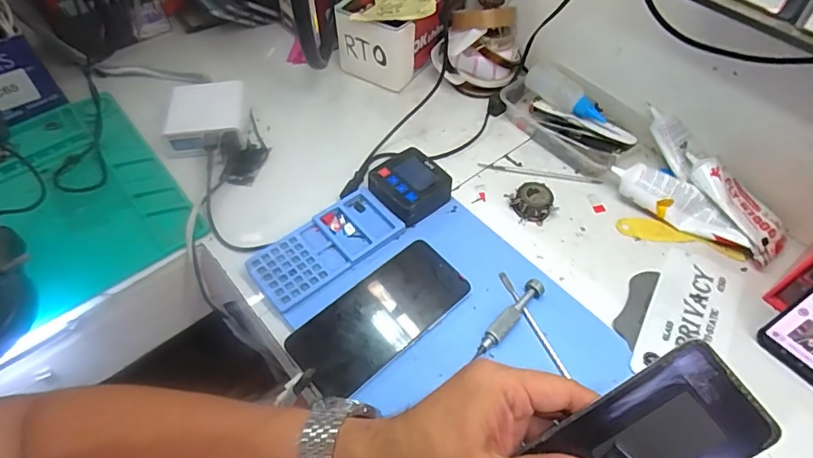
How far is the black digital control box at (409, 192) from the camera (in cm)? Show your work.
Endpoints: (387, 160), (437, 210)
Real size ~ 7.7 cm
Size in pixels = sqrt((437 - 387)**2 + (210 - 160)**2) = 71 px
Focal length ~ 490 px
Depth = focal length * real size / size in pixels = 490 * 7.7 / 71 = 53.1 cm
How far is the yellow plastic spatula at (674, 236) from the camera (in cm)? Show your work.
Endpoints: (615, 226), (745, 253)
Real size ~ 14.0 cm
Size in pixels = sqrt((745 - 615)**2 + (253 - 226)**2) = 133 px
Depth = focal length * real size / size in pixels = 490 * 14.0 / 133 = 51.6 cm
